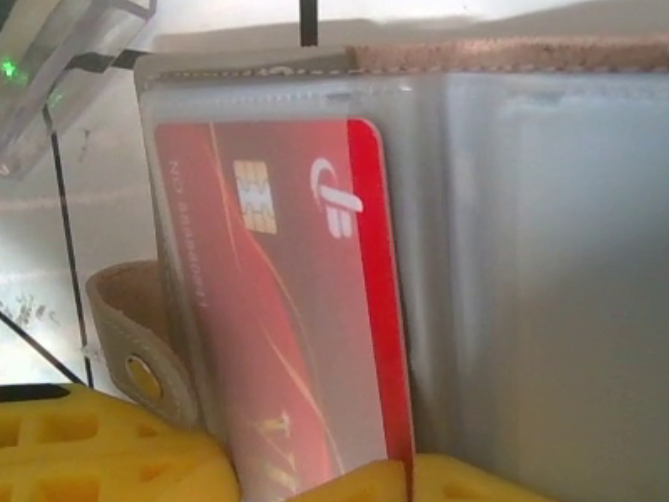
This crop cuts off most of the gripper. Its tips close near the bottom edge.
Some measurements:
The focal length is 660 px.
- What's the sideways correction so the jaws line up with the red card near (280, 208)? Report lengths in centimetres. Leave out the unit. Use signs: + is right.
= -1.9
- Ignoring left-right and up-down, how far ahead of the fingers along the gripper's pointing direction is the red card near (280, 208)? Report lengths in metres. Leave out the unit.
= 0.019
